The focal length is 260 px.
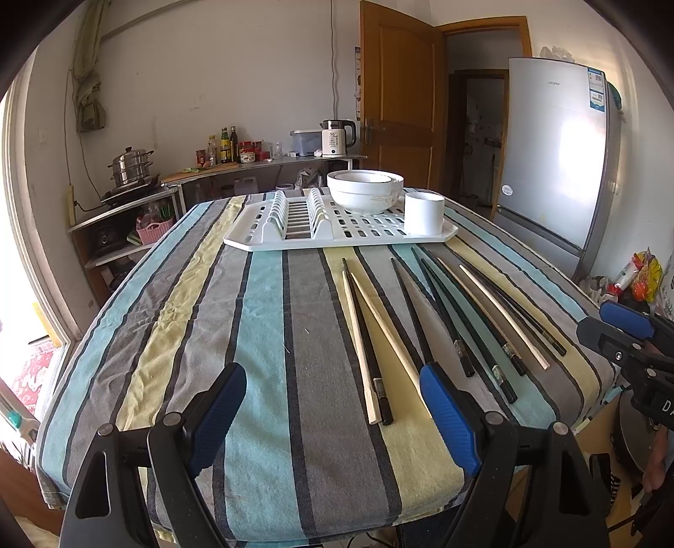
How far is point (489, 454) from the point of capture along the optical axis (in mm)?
51

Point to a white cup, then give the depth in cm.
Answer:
(423,212), 38.3 cm

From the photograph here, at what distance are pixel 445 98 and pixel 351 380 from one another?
7.415 feet

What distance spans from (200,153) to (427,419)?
184.2 centimetres

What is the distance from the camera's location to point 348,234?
1.366 feet

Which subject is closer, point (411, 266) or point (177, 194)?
point (411, 266)

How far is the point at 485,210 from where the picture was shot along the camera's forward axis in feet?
10.257

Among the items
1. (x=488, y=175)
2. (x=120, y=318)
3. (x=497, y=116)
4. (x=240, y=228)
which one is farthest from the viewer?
(x=488, y=175)

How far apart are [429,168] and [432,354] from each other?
6.711 feet

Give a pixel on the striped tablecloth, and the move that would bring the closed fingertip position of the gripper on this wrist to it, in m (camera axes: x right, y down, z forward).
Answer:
(261,320), offset (-0.071, -0.010, 0.116)

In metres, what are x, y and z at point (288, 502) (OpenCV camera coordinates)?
(-0.026, 0.118, 0.112)

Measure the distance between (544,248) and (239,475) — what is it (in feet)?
3.925

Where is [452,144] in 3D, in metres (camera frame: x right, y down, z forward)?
(1.556, -1.978, 2.736)

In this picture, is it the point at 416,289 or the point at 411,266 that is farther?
the point at 411,266

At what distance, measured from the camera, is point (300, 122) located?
155.1cm

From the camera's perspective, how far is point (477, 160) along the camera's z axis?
3.053 metres

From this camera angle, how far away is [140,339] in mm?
214

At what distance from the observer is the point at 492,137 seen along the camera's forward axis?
2.838m

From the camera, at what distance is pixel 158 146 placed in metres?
1.222

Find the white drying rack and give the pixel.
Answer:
[337, 229]
